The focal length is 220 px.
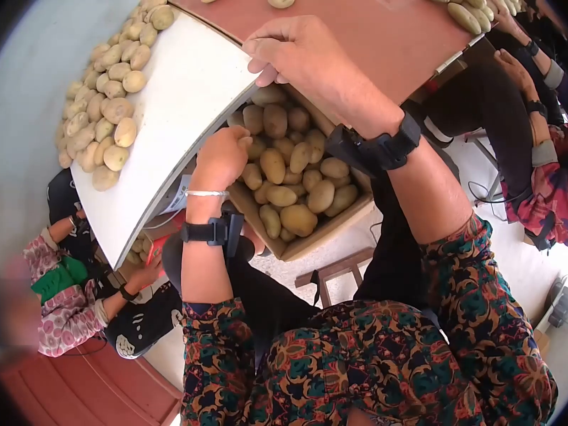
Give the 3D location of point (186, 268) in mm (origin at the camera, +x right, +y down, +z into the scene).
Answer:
(-130, 73, 262)

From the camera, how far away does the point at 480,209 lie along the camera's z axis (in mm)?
588

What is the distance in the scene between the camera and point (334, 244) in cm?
72.2

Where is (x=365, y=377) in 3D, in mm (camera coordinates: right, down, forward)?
(82, 167, 163)

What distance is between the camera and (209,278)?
0.853ft

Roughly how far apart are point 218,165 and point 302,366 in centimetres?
26.3

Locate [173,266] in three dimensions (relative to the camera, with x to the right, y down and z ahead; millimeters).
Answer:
(-177, 85, 310)

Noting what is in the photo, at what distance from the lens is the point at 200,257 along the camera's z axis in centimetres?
25.5

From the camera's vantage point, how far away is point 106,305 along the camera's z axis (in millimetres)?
467

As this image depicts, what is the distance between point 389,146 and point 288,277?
26.41 inches

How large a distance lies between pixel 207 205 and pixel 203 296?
117mm

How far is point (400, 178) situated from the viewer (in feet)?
0.607

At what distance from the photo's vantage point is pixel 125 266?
0.621m

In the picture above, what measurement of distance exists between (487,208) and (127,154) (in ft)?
3.799

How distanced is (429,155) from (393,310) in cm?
19.4

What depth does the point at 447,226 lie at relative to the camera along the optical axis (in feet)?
0.566

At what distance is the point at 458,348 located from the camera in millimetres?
129
